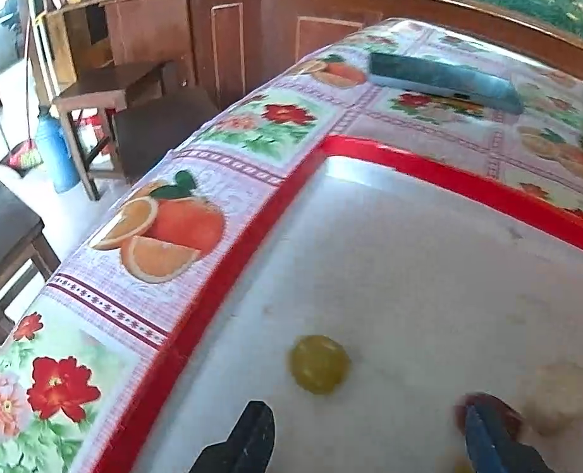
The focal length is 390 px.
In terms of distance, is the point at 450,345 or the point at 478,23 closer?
the point at 450,345

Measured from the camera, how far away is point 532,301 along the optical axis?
179 millimetres

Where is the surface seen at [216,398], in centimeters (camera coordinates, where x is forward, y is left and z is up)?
(15.2, 3.4, -6.6)

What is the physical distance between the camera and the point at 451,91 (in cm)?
34.3

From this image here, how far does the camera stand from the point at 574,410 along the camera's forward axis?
11.6 cm

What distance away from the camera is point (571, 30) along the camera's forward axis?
843mm

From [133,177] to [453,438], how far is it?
30.32 inches

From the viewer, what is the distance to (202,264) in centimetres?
19.9

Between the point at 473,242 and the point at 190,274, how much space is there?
0.158 m

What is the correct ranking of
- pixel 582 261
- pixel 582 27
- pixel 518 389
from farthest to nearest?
pixel 582 27 > pixel 582 261 > pixel 518 389

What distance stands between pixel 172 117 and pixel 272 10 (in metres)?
0.569

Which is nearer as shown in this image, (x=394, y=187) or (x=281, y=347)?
(x=281, y=347)

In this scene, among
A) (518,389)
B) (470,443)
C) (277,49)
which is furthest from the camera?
(277,49)

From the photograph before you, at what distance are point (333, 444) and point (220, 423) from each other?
0.154ft

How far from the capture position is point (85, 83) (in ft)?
4.039

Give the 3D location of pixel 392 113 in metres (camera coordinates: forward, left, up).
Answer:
(0.318, -0.082, 0.108)

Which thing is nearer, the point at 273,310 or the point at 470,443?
the point at 470,443

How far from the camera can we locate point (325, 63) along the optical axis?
0.377 m

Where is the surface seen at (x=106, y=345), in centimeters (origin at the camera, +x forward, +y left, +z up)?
(16.6, 9.0, -4.6)

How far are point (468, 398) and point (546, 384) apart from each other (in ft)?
0.116

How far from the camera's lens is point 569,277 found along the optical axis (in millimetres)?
190

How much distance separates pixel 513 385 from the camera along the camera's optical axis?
14.7 centimetres

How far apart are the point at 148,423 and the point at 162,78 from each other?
1.359 meters
